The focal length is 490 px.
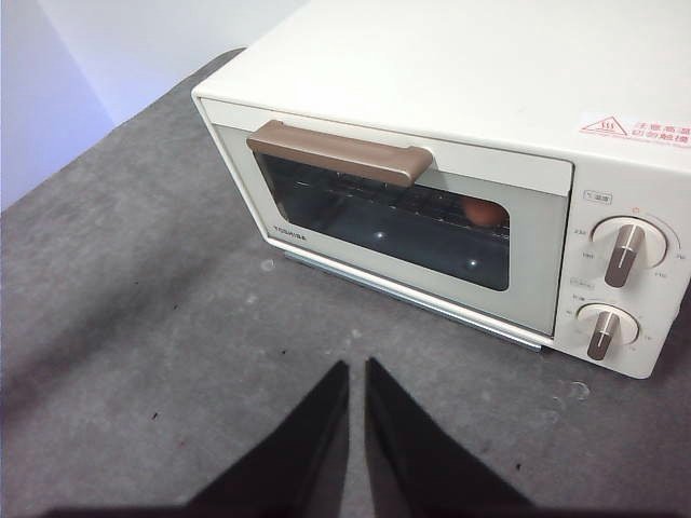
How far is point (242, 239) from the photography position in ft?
1.866

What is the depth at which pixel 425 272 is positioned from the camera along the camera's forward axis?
0.398m

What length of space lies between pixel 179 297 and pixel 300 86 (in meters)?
0.281

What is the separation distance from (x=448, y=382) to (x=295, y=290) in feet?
0.602

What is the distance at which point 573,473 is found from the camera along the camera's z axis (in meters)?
0.330

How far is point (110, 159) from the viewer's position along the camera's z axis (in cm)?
76.4

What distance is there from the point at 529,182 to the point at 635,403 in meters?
0.199

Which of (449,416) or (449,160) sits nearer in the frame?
(449,160)

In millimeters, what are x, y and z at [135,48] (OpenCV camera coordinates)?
(-502, -482, 1123)

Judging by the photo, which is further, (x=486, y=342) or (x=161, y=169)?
(x=161, y=169)

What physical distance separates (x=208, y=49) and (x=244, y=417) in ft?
2.783

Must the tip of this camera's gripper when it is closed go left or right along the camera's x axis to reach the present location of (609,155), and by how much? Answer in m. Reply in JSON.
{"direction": "right", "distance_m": 0.122}

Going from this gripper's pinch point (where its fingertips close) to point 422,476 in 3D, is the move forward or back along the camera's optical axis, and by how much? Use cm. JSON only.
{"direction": "back", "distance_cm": 5.2}

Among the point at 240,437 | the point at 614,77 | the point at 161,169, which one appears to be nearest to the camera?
the point at 614,77

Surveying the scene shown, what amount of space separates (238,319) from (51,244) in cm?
33.0

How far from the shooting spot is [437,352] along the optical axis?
16.30 inches

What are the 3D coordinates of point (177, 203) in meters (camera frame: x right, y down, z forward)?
(-0.233, -0.071, 0.645)

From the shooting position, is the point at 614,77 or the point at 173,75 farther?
the point at 173,75

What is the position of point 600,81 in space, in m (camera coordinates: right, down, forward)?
(0.140, -0.100, 0.278)

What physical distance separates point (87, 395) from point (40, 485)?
0.082m

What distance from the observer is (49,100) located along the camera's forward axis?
3.758 feet

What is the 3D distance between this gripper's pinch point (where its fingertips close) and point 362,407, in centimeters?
28.5

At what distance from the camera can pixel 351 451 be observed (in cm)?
37.1

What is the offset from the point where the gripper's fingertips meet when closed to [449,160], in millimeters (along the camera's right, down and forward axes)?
(56, -87, 166)

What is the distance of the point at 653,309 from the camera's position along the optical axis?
28.3cm

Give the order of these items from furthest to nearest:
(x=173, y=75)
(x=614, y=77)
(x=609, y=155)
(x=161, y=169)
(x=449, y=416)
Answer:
(x=173, y=75) > (x=161, y=169) > (x=449, y=416) > (x=614, y=77) > (x=609, y=155)

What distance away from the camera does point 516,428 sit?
0.358m
